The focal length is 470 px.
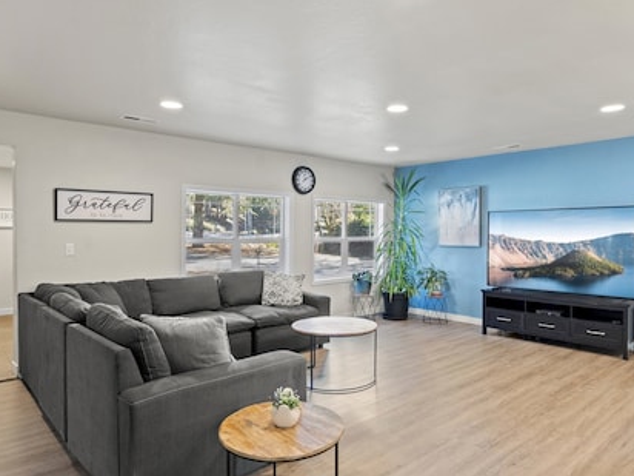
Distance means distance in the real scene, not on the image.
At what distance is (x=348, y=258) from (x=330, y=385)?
3.39 m

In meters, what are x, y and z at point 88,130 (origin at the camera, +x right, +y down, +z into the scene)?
(-2.24, -1.06, 4.65)

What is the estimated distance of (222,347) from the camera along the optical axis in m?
2.62

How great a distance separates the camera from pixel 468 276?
675 cm

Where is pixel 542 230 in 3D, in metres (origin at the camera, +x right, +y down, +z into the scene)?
(2.82, -0.09, 5.82)

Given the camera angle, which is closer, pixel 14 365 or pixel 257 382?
pixel 257 382

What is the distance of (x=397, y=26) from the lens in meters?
2.42

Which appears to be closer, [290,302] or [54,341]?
[54,341]

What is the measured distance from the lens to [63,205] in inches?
177

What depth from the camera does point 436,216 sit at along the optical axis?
7127 mm

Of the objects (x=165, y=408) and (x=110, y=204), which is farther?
(x=110, y=204)

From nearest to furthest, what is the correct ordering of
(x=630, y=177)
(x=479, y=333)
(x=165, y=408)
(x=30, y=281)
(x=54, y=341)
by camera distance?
(x=165, y=408) → (x=54, y=341) → (x=30, y=281) → (x=630, y=177) → (x=479, y=333)

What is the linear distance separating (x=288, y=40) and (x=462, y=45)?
992 mm

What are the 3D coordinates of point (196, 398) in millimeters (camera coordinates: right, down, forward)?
(-579, 769, 2259)

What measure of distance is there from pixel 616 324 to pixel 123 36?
17.1ft

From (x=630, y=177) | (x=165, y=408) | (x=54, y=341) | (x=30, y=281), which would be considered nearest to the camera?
(x=165, y=408)

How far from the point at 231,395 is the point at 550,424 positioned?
7.44 ft

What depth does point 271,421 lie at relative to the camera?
2.18 metres

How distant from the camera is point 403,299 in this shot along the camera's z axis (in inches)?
274

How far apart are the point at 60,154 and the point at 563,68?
4.31 metres

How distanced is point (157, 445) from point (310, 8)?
84.5 inches

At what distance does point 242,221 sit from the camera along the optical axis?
6001mm

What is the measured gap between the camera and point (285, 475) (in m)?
2.57
